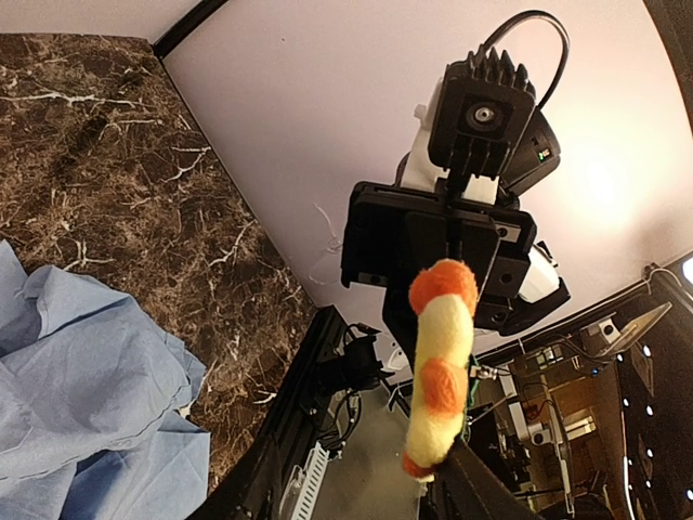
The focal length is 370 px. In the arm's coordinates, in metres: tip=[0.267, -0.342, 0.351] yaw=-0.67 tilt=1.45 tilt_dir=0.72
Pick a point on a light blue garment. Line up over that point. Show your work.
Light blue garment: pixel (97, 443)
Spot straight below the gripper: (350, 454)
Error right in the image ≈ -0.003 m
Error up in the image ≈ 0.037 m
Image right, in the arm's axes = (cos(yaw), sin(yaw)) = (cos(-0.67), sin(-0.67)) = (0.784, -0.621)
Image up, in the arm's axes = (-sin(yaw), cos(yaw)) = (0.621, 0.784)
Move = error right × image right + error up × image up = -0.003 × (0.784, -0.621) + 0.037 × (0.621, 0.784) = (0.021, 0.031) m
Target = tip + move = (0.267, -0.342) + (0.021, 0.031) = (0.288, -0.311) m
Distance to move = √(0.021² + 0.031²) = 0.037 m
Lined up to begin with (within 0.02 m)? 0.037 ≥ 0.02, so no
